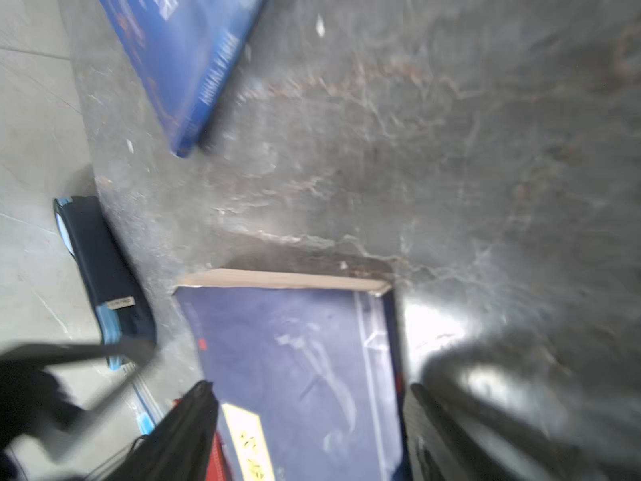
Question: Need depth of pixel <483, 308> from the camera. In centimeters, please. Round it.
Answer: about 8 cm

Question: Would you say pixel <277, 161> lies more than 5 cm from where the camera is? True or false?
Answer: true

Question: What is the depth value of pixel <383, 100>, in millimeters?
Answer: about 84 mm

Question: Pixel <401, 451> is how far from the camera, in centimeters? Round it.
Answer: about 10 cm

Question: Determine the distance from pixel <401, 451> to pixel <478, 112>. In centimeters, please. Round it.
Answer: about 11 cm

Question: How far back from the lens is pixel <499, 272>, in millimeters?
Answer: about 76 mm

